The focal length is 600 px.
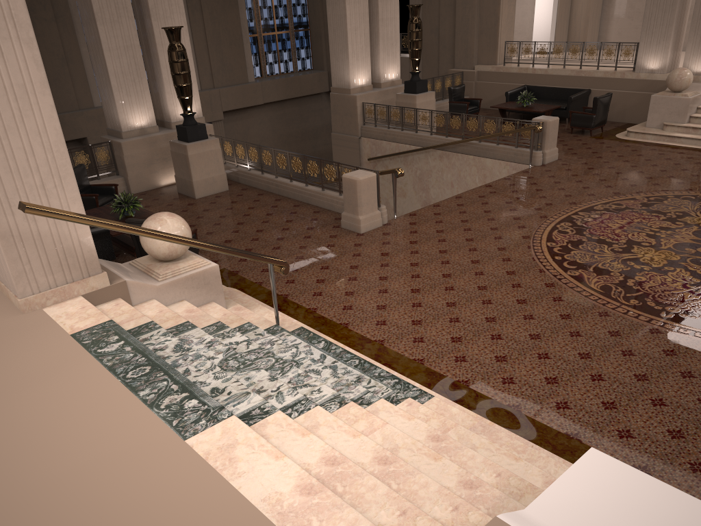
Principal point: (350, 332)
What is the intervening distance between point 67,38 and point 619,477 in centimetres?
1794

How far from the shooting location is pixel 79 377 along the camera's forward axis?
4.07 metres

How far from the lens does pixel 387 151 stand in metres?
14.4

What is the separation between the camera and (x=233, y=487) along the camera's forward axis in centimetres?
306

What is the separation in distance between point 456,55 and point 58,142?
50.3ft

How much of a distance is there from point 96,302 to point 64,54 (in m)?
14.0

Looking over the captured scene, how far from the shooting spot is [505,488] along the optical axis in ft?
12.0

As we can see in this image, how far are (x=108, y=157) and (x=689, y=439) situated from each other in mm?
10715

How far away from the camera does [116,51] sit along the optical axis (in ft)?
35.4

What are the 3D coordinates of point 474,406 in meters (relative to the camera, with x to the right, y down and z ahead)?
(1.05, 0.63, 5.12)

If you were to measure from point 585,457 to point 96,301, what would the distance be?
4.19 m

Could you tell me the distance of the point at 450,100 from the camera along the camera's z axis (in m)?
15.7

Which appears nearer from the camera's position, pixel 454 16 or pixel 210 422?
pixel 210 422

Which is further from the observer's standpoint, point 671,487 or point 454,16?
point 454,16

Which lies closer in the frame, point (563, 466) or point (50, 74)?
point (563, 466)

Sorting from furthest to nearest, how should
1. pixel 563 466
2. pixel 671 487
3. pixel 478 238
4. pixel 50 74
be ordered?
1. pixel 50 74
2. pixel 478 238
3. pixel 563 466
4. pixel 671 487

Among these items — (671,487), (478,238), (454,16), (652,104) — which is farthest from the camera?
(454,16)

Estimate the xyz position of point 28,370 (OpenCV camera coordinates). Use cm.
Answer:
(-223, 27, 418)

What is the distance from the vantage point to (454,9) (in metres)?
17.2

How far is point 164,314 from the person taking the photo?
5422mm

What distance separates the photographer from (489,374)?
5.52 m

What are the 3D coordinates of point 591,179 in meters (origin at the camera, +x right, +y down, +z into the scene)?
(4.24, -2.68, 10.60)

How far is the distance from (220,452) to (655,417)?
352cm
